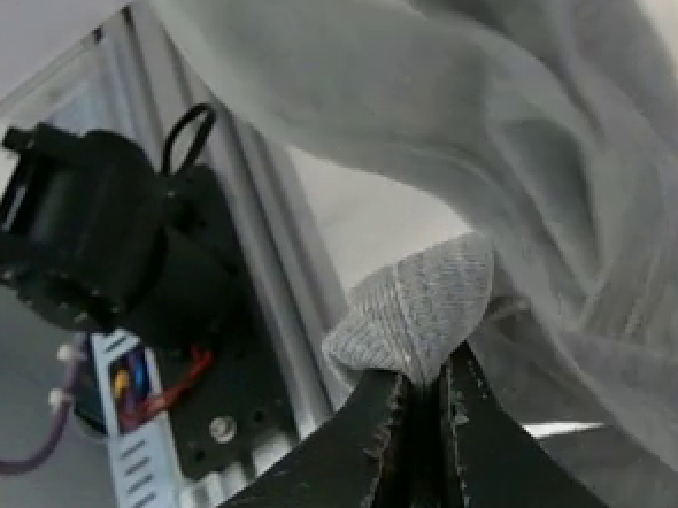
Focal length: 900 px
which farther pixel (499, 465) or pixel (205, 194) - pixel (205, 194)
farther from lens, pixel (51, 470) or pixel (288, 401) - pixel (51, 470)
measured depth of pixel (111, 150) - 44 centimetres
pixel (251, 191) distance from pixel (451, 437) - 47 centimetres
